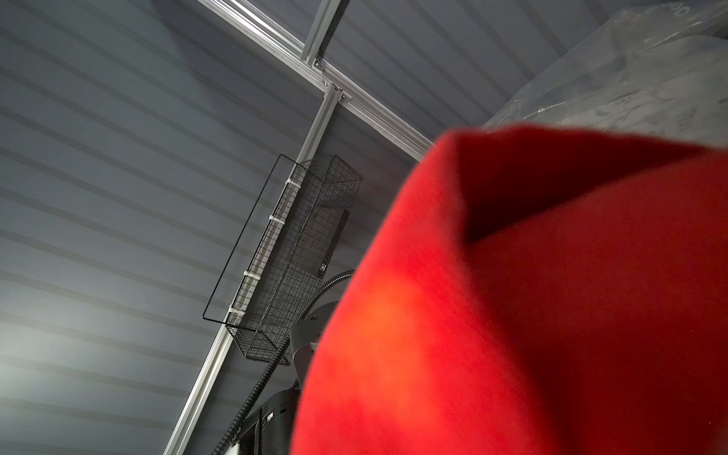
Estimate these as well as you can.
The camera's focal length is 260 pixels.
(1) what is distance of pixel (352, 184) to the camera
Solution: 26.7 inches
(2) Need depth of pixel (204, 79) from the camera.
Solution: 21.8 inches
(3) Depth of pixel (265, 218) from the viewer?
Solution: 23.0 inches
